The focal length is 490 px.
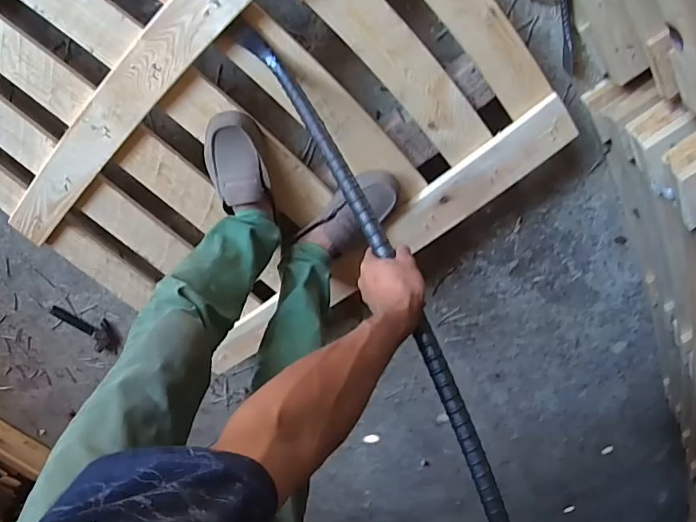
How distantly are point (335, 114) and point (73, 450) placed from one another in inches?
25.51

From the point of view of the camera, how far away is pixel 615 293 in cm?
124.6

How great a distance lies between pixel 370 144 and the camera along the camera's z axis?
2.771 ft

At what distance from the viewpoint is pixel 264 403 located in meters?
0.347

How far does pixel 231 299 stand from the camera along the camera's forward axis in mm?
678

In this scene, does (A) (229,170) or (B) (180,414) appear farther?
(A) (229,170)

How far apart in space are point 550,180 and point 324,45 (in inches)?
21.52

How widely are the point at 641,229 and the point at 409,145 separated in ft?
2.053

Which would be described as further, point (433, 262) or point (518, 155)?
point (433, 262)

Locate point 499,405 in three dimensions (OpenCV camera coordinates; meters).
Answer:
(0.514, 0.452, 1.504)

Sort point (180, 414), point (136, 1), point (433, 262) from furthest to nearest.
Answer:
1. point (433, 262)
2. point (136, 1)
3. point (180, 414)

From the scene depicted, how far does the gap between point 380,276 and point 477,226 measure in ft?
1.773

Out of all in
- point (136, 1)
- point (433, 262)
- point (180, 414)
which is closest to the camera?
point (180, 414)

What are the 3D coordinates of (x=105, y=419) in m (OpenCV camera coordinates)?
(-0.244, 0.166, 0.442)

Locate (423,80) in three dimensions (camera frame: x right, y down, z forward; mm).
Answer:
(139, -297, 783)

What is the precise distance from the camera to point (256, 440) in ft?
1.002

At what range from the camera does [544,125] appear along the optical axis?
821mm

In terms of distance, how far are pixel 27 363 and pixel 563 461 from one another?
84.29 inches

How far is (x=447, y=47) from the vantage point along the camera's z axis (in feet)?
2.720

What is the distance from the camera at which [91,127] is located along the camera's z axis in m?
0.760

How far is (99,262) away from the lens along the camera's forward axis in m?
0.986

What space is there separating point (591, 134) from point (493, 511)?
761mm
